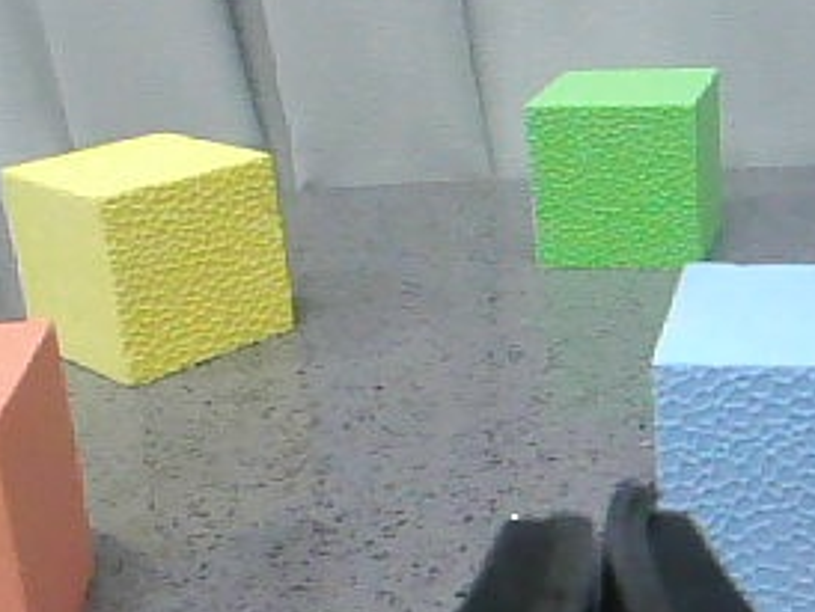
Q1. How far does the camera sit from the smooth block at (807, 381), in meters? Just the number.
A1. 0.279

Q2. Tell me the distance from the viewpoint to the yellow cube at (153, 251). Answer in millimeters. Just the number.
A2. 441

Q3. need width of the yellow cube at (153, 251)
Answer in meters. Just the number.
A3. 0.082

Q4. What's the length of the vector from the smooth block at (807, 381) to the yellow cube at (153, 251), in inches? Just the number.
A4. 9.4

